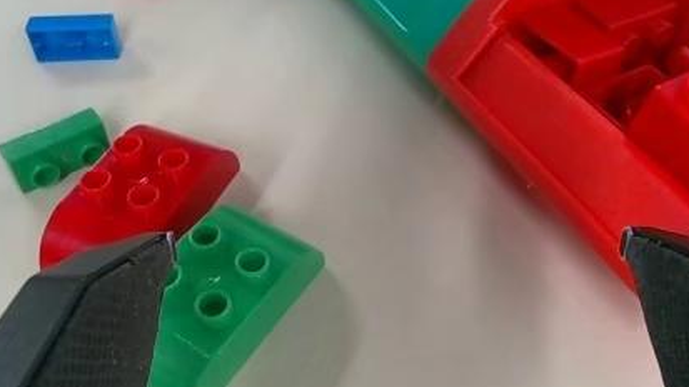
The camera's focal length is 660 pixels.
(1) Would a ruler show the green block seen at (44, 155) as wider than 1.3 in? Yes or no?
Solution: No
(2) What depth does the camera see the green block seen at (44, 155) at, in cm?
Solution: 21.2
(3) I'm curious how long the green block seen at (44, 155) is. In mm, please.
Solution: 31
